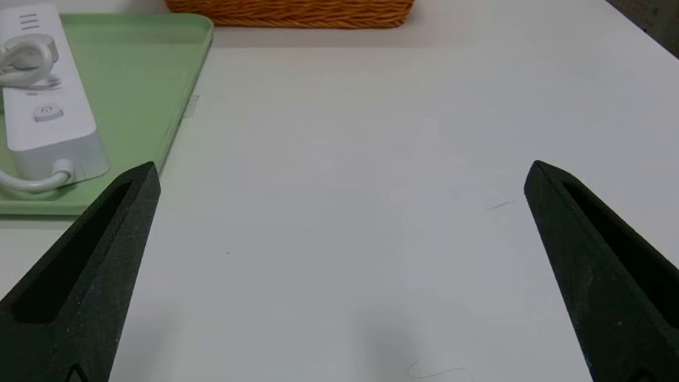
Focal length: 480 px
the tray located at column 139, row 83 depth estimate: 14.3 in
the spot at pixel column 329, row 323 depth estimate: 8.5 in
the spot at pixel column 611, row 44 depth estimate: 17.7 in
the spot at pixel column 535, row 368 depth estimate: 8.1 in
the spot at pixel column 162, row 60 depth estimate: 15.5 in
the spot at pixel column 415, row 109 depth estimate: 14.0 in
